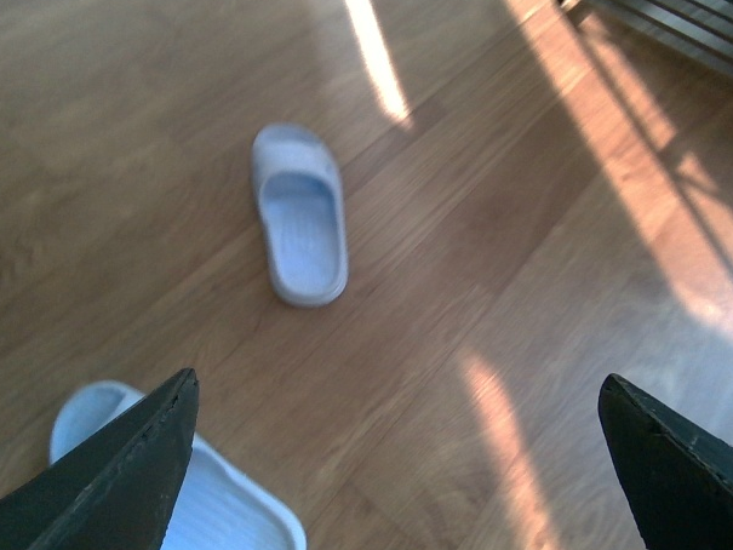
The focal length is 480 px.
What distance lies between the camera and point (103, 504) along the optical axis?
6.7 cm

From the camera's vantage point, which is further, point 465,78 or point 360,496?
point 465,78

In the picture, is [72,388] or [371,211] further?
[371,211]

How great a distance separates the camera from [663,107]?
743 millimetres

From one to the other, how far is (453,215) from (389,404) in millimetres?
246

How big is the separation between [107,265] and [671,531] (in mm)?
542

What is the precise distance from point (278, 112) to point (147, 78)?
0.185m

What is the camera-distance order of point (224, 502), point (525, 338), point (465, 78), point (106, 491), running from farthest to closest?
point (465, 78), point (525, 338), point (224, 502), point (106, 491)

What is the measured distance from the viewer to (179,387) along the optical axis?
0.089 meters

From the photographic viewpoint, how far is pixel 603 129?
2.298ft

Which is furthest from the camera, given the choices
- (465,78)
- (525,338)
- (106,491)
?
(465,78)

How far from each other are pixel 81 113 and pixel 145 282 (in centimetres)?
26.9

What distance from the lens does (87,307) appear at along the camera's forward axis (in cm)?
48.4

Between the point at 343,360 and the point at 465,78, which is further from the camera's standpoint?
the point at 465,78

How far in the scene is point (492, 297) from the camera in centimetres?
53.8

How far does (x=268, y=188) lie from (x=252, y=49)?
0.282m

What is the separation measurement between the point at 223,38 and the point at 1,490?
61.6 centimetres

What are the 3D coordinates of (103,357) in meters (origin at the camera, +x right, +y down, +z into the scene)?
(-0.255, 0.081, 0.461)

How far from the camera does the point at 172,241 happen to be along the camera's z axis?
1.735 feet

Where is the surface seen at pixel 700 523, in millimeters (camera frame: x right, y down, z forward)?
(51, 38, 73)

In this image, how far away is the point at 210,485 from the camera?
408 millimetres

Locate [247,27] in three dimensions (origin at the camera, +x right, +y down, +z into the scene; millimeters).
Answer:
(-178, -372, 719)

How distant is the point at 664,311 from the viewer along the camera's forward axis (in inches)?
21.90
